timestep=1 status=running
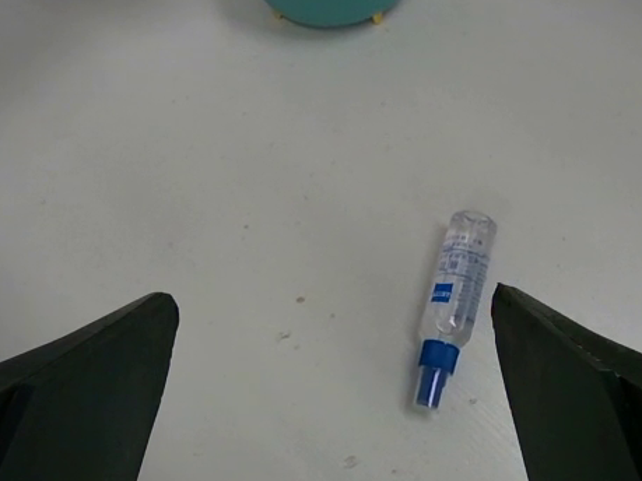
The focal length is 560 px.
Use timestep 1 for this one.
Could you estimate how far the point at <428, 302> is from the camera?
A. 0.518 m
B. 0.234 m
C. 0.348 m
C.

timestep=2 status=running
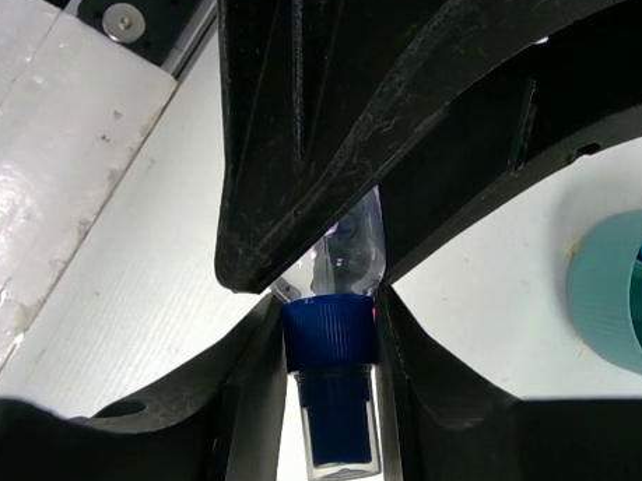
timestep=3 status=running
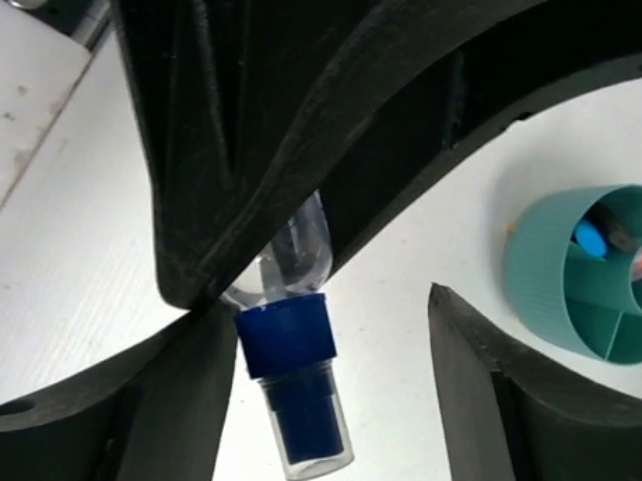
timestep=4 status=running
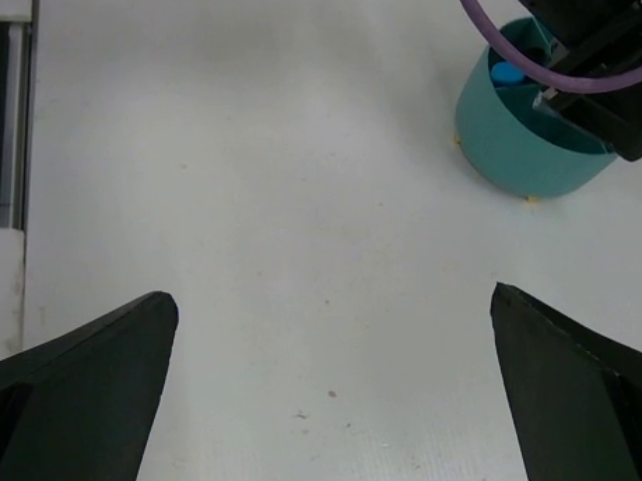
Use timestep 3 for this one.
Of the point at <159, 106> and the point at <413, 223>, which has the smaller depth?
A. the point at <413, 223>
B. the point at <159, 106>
B.

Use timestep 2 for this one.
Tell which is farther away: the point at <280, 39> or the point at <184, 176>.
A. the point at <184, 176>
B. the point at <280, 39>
A.

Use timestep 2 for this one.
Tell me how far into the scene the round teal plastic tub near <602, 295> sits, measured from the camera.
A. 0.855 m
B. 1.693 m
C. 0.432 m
C.

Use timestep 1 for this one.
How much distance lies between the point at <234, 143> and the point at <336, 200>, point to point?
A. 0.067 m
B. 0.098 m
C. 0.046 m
B.

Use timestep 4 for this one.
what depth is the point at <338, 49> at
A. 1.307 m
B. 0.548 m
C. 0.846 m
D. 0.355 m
B.

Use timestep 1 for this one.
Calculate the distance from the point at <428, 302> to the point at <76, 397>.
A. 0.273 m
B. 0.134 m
A.

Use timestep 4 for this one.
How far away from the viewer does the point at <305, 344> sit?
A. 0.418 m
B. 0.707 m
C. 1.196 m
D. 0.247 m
A.

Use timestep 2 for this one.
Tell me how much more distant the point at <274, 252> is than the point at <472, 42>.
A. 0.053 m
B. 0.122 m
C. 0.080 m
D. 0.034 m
D.

